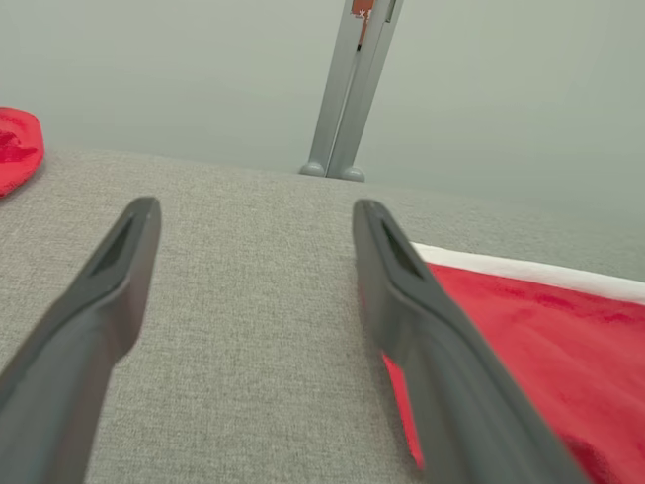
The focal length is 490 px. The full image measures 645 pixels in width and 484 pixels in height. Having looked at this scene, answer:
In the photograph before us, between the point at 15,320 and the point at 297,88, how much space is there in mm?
547

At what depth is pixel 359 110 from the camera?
721 millimetres

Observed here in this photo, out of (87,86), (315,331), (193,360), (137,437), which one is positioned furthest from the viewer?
(87,86)

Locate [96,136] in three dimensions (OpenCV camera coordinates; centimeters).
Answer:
(-34.4, -15.9, 68.3)

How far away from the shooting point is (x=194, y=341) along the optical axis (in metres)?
0.246

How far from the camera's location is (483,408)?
0.069m

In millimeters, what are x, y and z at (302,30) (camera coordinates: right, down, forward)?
(-26, -291, 642)

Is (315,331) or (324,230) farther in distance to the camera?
(324,230)

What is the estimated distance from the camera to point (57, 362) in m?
0.064

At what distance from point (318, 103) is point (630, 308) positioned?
0.493 m

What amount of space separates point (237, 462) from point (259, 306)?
0.089m

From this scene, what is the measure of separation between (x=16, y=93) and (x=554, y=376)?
2.366 feet

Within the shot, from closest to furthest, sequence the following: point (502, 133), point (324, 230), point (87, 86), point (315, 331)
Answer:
point (315, 331), point (324, 230), point (87, 86), point (502, 133)

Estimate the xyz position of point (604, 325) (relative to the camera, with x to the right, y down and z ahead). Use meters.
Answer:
(0.160, 0.047, 0.311)

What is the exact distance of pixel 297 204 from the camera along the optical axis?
15.24 inches

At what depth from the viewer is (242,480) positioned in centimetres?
20.1

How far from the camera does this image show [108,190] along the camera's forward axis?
0.342 meters

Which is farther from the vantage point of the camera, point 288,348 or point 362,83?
point 362,83

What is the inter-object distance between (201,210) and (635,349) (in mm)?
273

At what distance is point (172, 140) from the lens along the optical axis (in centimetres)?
70.7

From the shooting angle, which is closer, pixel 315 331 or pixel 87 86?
pixel 315 331

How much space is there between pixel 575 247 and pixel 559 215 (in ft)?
0.215

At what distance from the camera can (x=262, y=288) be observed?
11.39 inches
